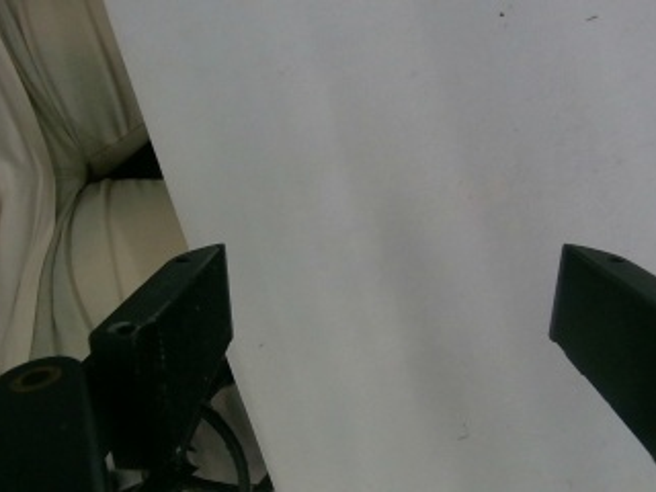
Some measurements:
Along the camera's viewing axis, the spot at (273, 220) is 229 mm out.
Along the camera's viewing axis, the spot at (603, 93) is 202 mm out.
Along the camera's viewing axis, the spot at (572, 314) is 97 mm out.
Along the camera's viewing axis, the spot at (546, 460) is 212 mm out.
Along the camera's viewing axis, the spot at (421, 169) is 216 mm out.
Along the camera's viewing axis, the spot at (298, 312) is 228 mm out.
